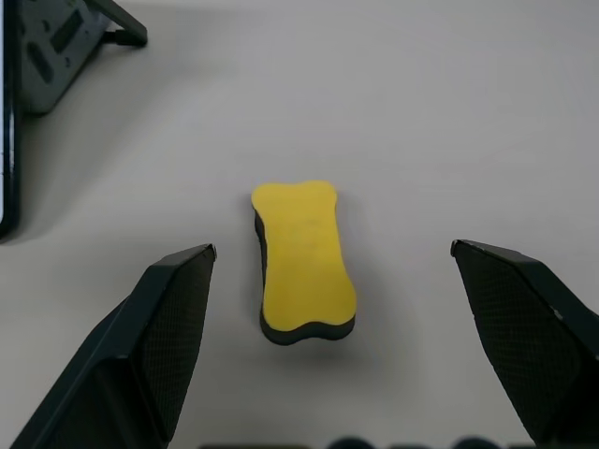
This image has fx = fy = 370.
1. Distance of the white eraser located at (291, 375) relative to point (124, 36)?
Not visible.
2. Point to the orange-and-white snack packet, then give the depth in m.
No orange-and-white snack packet in view.
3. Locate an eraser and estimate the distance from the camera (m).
(301, 257), 0.143 meters
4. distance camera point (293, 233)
~0.149 meters.
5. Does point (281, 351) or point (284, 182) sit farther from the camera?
Point (284, 182).
